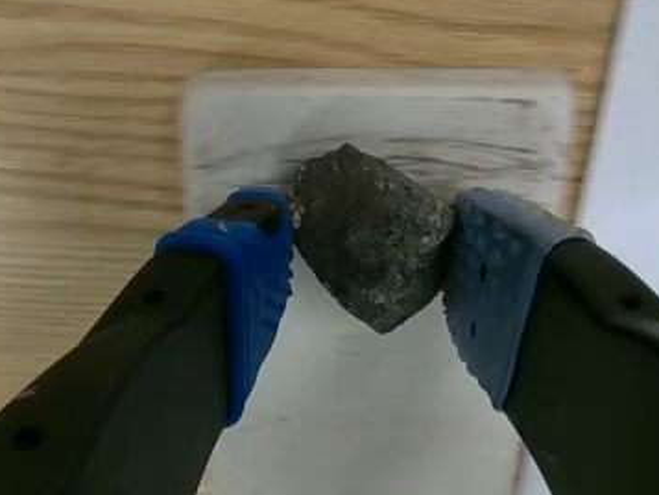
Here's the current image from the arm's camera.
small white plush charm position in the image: not in view
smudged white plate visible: 1
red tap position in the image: no red tap in view
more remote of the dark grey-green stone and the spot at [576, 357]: the dark grey-green stone
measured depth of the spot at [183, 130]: 114 mm
